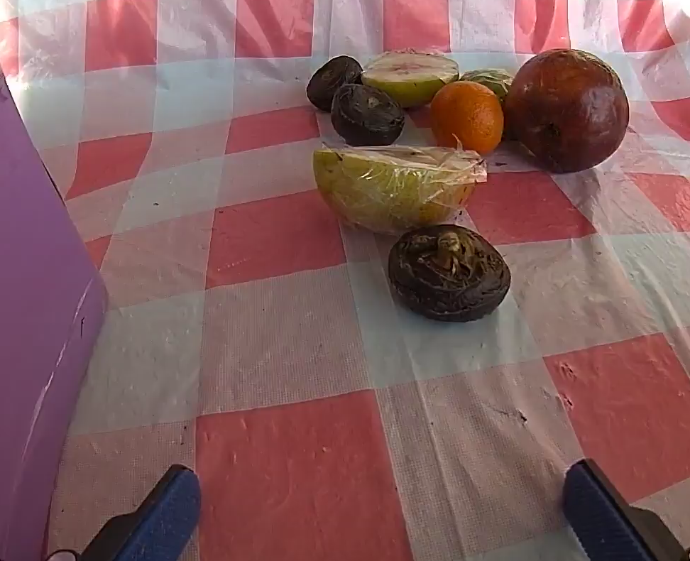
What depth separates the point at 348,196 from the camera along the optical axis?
0.491ft

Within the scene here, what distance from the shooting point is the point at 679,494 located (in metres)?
0.091

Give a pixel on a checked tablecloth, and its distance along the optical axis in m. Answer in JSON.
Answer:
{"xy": [632, 305], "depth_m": 0.144}

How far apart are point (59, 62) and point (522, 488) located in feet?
1.198

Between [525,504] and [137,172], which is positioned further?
[137,172]

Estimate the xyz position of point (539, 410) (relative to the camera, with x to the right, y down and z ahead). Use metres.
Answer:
(0.059, 0.038, 0.118)

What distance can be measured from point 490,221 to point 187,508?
159mm

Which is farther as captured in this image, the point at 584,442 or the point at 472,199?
the point at 472,199

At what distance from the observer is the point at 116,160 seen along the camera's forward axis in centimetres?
25.9

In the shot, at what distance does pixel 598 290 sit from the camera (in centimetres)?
15.1

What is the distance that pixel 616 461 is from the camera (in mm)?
103

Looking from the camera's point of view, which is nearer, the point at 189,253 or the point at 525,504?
the point at 525,504

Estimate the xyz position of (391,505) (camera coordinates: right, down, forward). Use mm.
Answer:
(12, 58, 103)

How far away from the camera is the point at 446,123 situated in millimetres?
202

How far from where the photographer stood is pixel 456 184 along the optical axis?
0.146m

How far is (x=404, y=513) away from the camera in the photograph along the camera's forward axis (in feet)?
0.332

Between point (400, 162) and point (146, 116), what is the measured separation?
221 millimetres

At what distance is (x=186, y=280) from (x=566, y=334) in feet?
0.479
